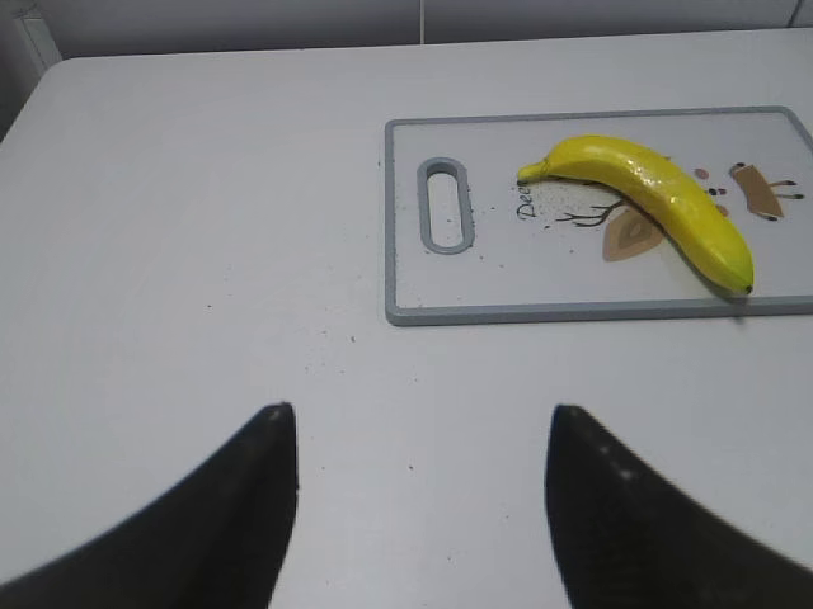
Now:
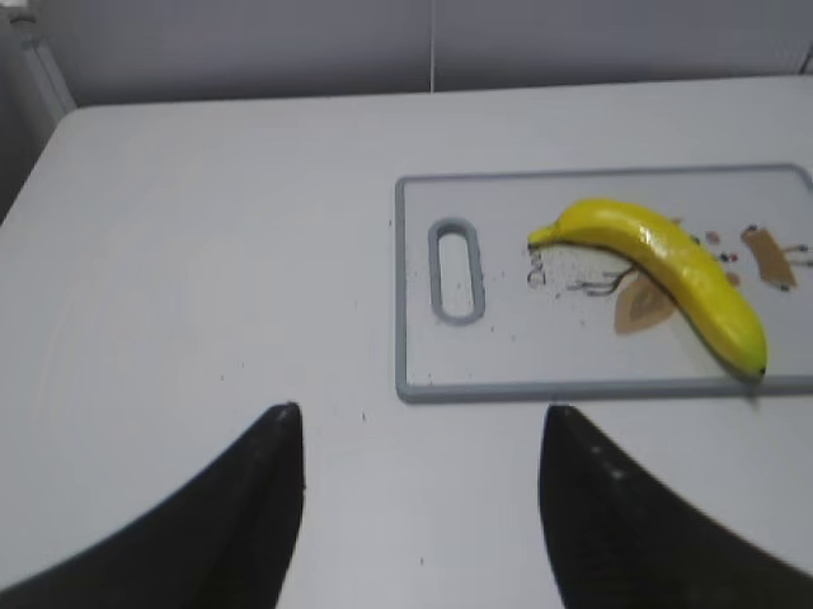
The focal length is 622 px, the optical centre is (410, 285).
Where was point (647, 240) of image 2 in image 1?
[636, 171]
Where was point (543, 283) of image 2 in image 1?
[532, 216]
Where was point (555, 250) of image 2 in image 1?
[545, 186]
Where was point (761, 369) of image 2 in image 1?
[747, 288]
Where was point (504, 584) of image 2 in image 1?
[493, 489]
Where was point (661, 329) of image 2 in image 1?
[649, 255]
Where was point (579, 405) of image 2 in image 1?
[568, 327]
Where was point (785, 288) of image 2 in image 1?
[773, 219]
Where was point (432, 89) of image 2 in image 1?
[422, 41]
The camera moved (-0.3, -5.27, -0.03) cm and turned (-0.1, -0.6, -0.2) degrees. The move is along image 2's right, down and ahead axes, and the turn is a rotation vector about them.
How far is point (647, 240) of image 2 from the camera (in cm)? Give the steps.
Same point in image 1: (636, 171)
Lens distortion: small
Without the rotation = (636, 171) rotated by (0.1, 0.6, 0.2) degrees = (644, 170)
Shift in y = 170 - 240 = -70 px
Pixels from centre = 170 - 285 = -115 px
Depth = (focal length × move down - pixels from centre × move ahead) / shift = (622 × (-5.27) - (-115) × (-0.03)) / (-70) = (-3277.94 - 3.45) / (-70) = -3281.39 / (-70) = 46.9 cm
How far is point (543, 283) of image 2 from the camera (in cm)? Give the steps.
Same point in image 1: (532, 216)
Lens distortion: small
Without the rotation = (532, 216) rotated by (0.1, 0.6, 0.2) degrees = (539, 215)
Shift in y = 215 - 283 = -68 px
Pixels from centre = 215 - 285 = -70 px
Depth = (focal length × move down - pixels from centre × move ahead) / shift = (622 × (-5.27) - (-70) × (-0.03)) / (-68) = (-3277.94 - 2.1) / (-68) = -3280.04 / (-68) = 48.2 cm
